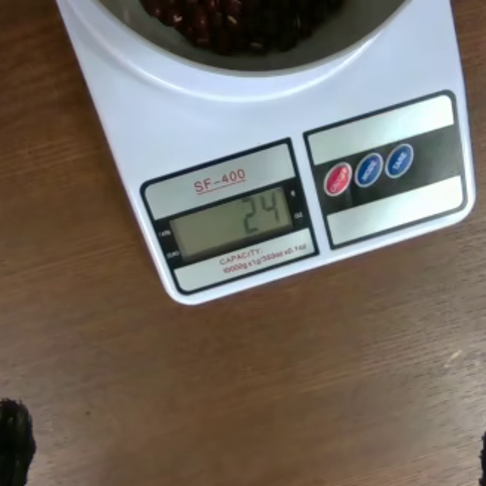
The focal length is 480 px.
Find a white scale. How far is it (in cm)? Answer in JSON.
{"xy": [300, 168], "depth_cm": 21.2}
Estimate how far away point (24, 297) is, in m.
0.24
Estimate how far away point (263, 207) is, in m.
0.22
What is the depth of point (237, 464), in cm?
27.0
